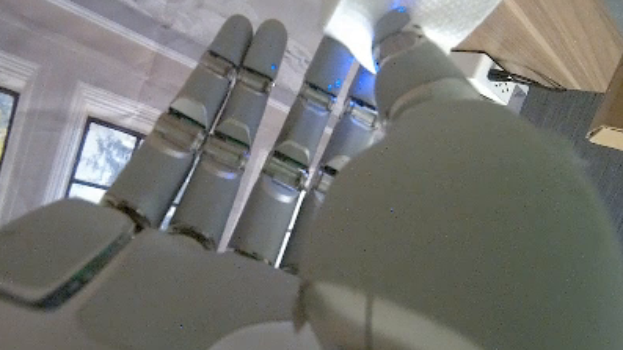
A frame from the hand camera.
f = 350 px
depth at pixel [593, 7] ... 17.0 inches
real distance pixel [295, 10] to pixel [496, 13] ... 10.7 inches
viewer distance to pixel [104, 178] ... 14.8 inches
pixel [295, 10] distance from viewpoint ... 18.7 inches
